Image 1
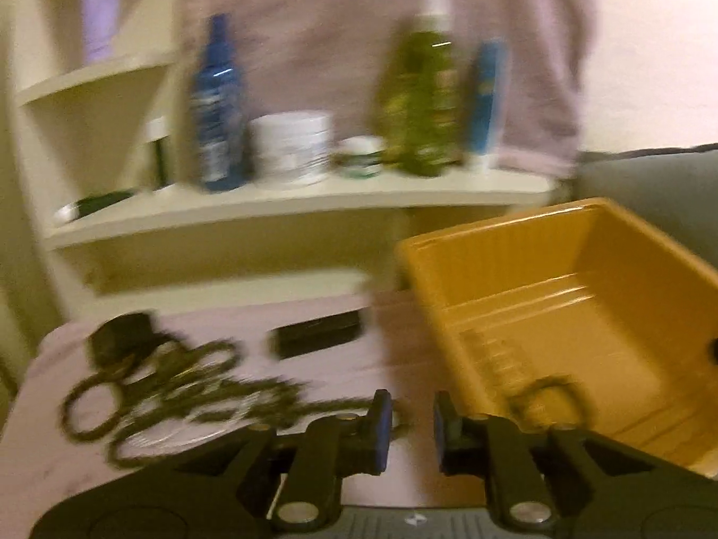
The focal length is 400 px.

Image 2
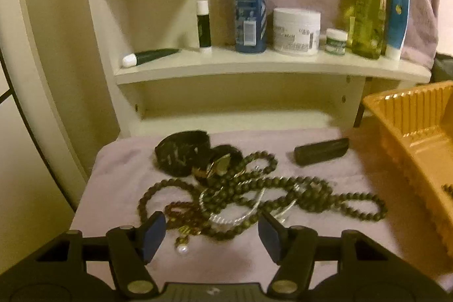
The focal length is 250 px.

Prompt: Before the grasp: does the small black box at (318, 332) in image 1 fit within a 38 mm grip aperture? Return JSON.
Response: {"answer": true}

